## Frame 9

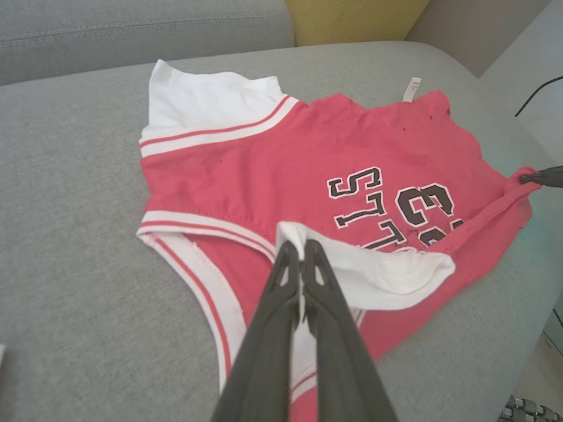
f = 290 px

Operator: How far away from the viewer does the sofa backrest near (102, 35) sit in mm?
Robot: 377 millimetres.
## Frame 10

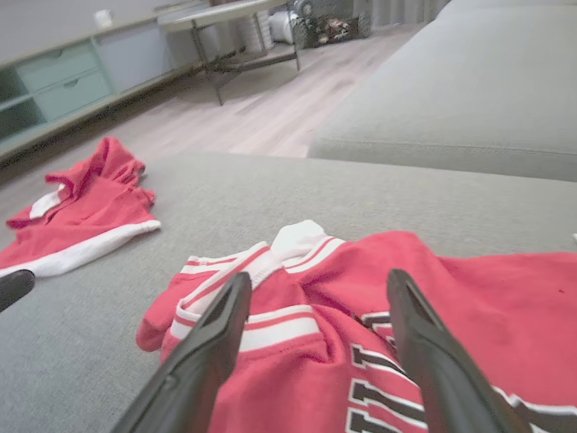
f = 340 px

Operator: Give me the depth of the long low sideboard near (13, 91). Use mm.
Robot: 1890 millimetres.
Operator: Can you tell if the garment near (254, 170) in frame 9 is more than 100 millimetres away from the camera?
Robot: Yes.
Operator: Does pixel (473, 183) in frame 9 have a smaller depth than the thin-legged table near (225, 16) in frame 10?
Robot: Yes.
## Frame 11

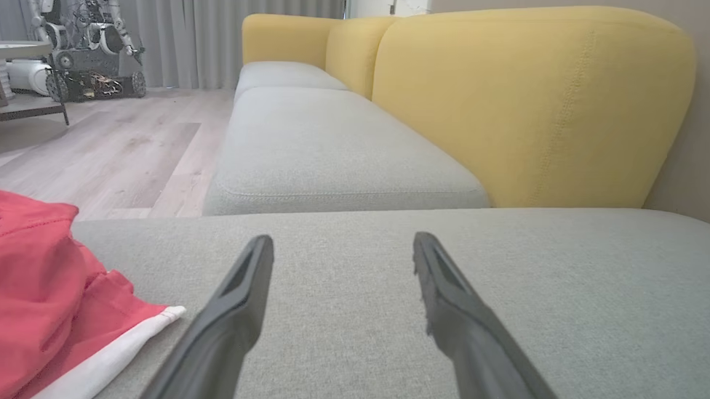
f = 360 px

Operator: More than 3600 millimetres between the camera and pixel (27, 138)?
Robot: No.
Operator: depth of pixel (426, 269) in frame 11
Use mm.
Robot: 91 millimetres.
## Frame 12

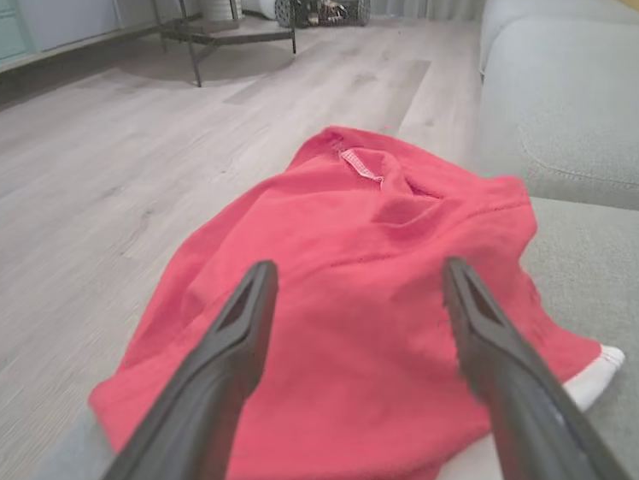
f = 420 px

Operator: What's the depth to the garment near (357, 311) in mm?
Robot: 169 millimetres.
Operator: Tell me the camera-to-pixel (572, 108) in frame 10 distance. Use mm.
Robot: 474 millimetres.
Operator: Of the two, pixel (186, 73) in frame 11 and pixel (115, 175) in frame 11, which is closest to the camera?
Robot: Pixel (115, 175) in frame 11.
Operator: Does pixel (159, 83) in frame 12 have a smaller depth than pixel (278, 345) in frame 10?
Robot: No.
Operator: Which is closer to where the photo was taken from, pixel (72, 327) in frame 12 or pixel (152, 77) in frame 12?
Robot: Pixel (72, 327) in frame 12.
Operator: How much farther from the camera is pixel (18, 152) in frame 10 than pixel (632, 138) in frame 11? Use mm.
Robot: 1502 millimetres.
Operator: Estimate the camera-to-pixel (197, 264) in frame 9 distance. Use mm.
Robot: 201 millimetres.
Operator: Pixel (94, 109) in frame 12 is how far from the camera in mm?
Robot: 1675 millimetres.
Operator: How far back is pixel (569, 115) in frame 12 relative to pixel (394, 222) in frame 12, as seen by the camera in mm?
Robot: 392 millimetres.
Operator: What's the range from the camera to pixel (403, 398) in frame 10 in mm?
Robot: 150 millimetres.
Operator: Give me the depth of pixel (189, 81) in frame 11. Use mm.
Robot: 3391 millimetres.
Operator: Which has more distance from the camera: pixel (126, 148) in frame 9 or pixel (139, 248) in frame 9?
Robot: Pixel (126, 148) in frame 9.
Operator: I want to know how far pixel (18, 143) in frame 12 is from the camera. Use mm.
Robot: 1448 millimetres.
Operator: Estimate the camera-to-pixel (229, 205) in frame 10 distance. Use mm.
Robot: 391 millimetres.
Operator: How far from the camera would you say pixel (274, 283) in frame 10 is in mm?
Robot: 198 millimetres.
